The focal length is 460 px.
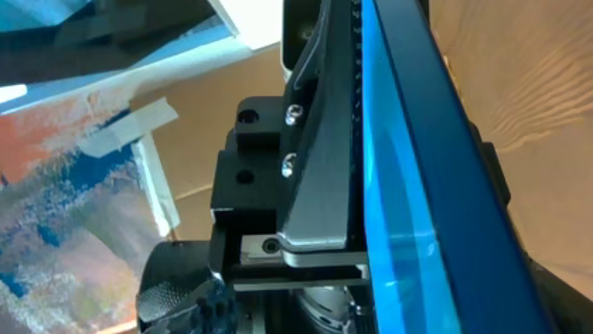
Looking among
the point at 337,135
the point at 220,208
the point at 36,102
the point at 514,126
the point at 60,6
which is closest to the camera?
the point at 337,135

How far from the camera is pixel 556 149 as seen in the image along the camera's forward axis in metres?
0.526

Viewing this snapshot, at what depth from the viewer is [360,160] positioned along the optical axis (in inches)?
4.33

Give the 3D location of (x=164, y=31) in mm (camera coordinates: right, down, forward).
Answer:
(-240, -251, 870)

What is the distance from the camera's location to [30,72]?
2.997ft

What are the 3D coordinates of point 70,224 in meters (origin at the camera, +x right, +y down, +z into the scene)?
(-0.412, 0.104, 0.909)

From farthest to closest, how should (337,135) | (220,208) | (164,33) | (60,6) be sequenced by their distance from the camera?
1. (164,33)
2. (60,6)
3. (220,208)
4. (337,135)

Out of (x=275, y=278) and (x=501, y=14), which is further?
(x=501, y=14)

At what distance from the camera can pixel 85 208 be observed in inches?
35.78

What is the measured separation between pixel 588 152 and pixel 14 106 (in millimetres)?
987

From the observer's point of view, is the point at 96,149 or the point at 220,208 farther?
the point at 96,149

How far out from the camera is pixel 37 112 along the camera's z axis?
3.083 feet

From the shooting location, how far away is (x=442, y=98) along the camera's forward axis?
0.074 metres

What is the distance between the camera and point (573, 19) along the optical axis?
15.64 inches

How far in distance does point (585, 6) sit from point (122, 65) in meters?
0.818

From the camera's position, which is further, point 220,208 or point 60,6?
point 60,6

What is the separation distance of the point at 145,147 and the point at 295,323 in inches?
30.42

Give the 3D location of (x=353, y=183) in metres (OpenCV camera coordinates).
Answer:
(0.014, 0.004, 0.110)

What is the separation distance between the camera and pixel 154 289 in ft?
0.698

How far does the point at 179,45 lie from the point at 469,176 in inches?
36.16

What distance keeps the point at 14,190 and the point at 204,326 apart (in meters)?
0.987

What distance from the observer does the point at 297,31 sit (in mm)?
193

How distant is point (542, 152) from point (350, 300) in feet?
1.707
